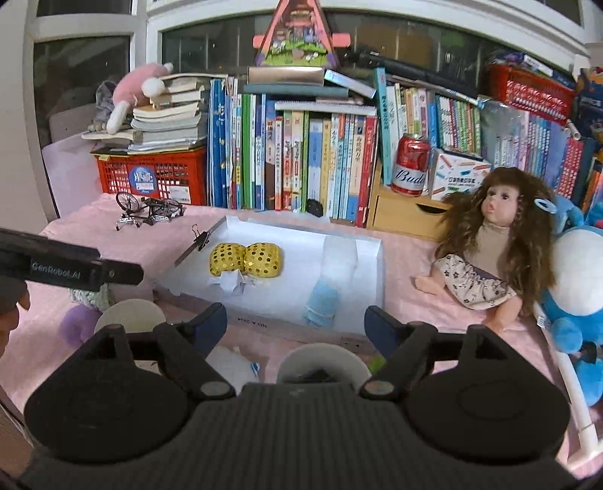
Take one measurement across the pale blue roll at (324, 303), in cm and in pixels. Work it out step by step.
Actual span ≈ 4.0 cm
Edges: (308, 298), (337, 307)
Span in pixels = √((337 - 308)² + (307 - 298)²) = 30 px
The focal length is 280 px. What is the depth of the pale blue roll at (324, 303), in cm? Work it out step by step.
Distance = focal length · actual span / span in pixels = 280 · 4.0 / 30 = 37.3 cm
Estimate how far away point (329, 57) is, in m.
0.497
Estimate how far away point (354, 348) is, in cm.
30.1
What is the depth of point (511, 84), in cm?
38.2
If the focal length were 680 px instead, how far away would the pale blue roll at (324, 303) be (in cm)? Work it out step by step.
Distance = focal length · actual span / span in pixels = 680 · 4.0 / 30 = 90.7 cm
